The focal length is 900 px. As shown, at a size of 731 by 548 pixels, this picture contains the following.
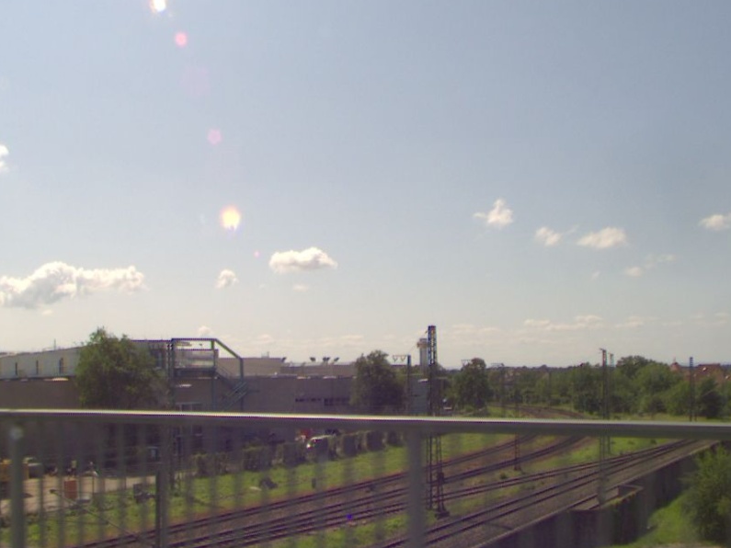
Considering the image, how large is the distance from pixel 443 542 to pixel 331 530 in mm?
8116

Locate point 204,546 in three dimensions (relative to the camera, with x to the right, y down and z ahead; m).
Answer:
(-9.26, 15.00, 49.98)

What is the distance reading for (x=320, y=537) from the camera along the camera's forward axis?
52176 mm

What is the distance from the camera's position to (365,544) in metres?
52.0

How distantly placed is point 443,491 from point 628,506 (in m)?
23.9

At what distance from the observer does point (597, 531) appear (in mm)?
49195

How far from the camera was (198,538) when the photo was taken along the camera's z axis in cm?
5196

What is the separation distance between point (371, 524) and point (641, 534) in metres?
17.0

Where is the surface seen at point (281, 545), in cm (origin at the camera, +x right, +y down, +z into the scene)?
(-465, 1451, 4876)

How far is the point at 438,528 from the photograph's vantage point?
55915mm

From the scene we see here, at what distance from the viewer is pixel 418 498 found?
3.72m

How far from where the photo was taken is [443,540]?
52.5 meters

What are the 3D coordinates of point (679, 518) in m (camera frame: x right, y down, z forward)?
(20.20, 15.24, 58.80)

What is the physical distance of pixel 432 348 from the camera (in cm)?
6367

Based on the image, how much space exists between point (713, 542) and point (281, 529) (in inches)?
982

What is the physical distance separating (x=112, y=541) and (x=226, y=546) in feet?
31.2

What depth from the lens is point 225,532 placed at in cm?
5455

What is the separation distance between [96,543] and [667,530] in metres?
33.9
